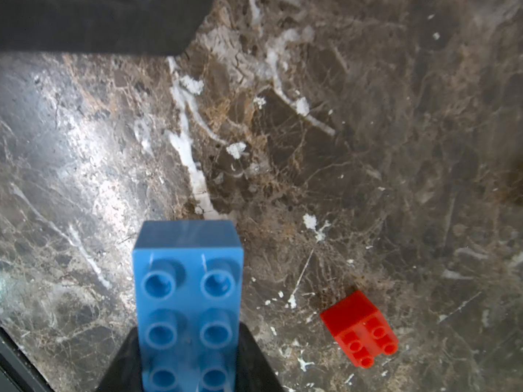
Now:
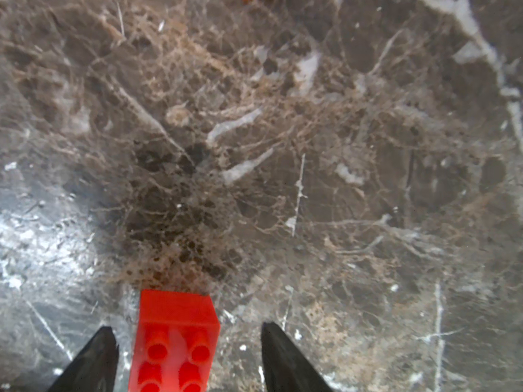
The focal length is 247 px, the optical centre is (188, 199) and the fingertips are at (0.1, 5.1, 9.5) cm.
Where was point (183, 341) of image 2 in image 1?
[364, 329]
